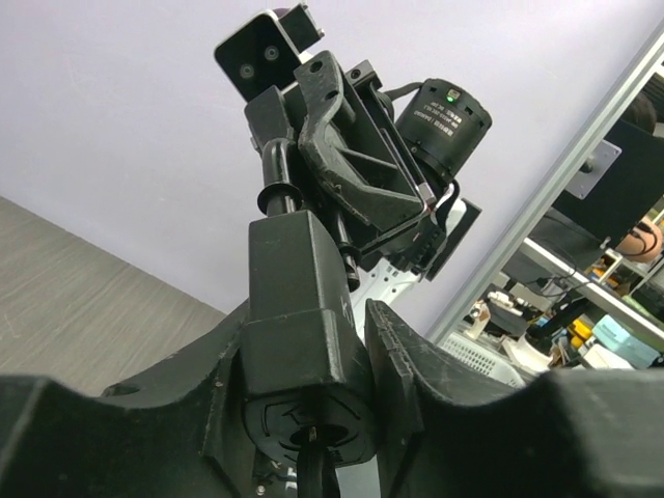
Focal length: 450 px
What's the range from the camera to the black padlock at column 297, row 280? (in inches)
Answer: 4.1 in
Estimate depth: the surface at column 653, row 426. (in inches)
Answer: 1.3 in
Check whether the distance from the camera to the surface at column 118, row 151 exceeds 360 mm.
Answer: yes
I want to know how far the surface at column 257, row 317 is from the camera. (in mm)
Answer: 101 mm
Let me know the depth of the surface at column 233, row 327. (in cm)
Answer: 11.2 cm
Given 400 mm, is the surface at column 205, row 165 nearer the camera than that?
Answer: no
